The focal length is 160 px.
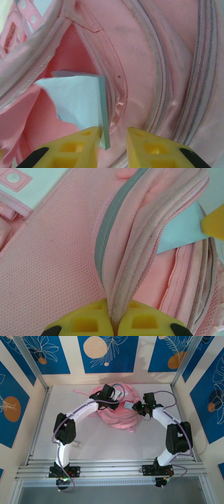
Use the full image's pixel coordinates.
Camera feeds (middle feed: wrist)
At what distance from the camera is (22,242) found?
0.488ft

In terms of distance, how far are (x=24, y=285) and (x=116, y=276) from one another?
0.088 m

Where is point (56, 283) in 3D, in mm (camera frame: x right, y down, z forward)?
(-46, 26, 136)

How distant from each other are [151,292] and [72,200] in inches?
4.82

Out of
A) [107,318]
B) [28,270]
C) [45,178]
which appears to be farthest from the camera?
[45,178]

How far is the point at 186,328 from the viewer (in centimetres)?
6.1

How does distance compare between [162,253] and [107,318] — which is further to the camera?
[162,253]

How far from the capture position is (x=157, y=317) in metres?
0.070

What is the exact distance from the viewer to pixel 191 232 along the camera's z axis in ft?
0.500

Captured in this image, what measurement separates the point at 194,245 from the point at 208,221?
26 millimetres

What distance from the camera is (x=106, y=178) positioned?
0.569 ft

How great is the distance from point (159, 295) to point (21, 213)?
156 mm

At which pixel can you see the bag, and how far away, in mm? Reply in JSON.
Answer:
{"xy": [55, 254], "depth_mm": 146}

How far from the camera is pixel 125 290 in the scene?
7.7 cm

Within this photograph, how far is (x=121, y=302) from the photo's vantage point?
0.077 m

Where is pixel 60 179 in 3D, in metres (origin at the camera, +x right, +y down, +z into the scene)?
(-0.058, -0.083, 0.184)

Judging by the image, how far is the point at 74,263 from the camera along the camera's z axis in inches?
5.70

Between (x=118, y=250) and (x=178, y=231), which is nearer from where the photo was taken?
(x=118, y=250)
